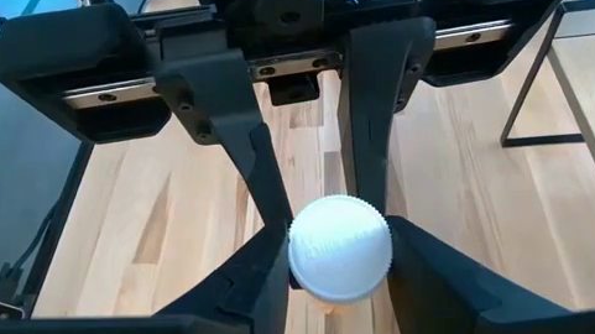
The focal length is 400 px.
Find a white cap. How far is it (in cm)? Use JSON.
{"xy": [339, 231], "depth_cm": 9.8}
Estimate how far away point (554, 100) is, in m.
0.469
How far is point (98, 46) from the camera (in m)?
0.126
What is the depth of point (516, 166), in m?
0.431
